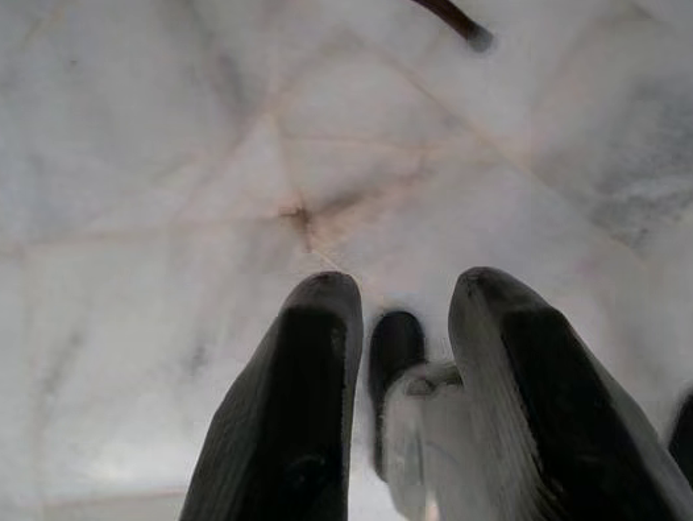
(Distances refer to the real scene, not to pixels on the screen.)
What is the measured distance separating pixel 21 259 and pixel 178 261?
0.21 m

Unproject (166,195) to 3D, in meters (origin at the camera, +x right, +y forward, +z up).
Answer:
(-0.230, 0.681, 0.083)

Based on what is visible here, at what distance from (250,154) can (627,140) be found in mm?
479

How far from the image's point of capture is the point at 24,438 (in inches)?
26.50

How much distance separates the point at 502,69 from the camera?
2.193ft

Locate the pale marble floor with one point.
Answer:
(138, 135)

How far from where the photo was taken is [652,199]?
0.64 metres

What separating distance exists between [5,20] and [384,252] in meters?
0.67

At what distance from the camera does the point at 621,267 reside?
2.071ft

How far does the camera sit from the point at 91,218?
687mm

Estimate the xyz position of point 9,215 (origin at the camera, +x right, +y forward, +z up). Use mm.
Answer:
(-438, 698, 59)

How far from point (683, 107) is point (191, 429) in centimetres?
74.5

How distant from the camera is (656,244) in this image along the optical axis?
2.066 ft

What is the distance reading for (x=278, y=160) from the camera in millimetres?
674

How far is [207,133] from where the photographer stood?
68.5 centimetres
